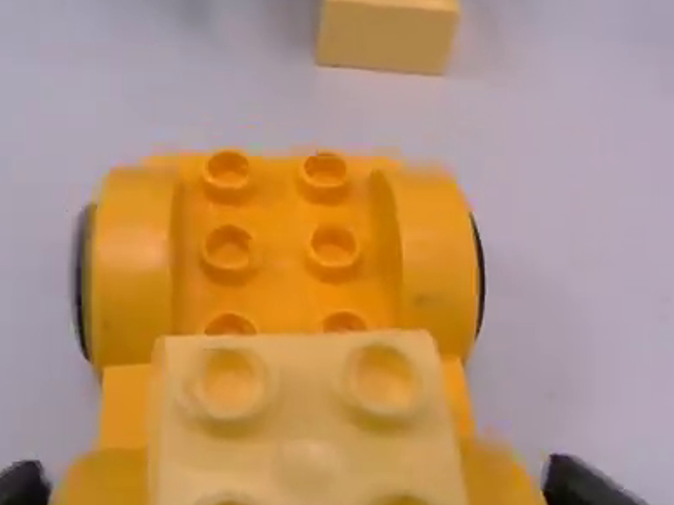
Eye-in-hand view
Operator: The pale block at <317, 490>: more than 5 inches from the lens or not?
1: No
2: Yes
Robot: 1
Operator: The spot at pixel <0, 80>: more than 2.6 inches from the lens or not?
1: Yes
2: No
Robot: 1
Operator: The spot at pixel <553, 448>: more than 3 inches from the lens or not?
1: No
2: Yes
Robot: 2
Operator: The spot at pixel <494, 51>: more than 10 inches from the lens or not?
1: Yes
2: No
Robot: 2
Operator: The spot at pixel <56, 222>: more than 2 inches from the lens or not?
1: Yes
2: No
Robot: 1
Operator: The spot at pixel <568, 370>: more than 2 inches from the lens or not?
1: Yes
2: No
Robot: 1
Operator: Roughly how far is the pale block at <317, 490> from the spot at pixel <553, 448> in the actual scene?
1: 5.6 inches
2: 2.6 inches
3: 12.4 inches
Robot: 2
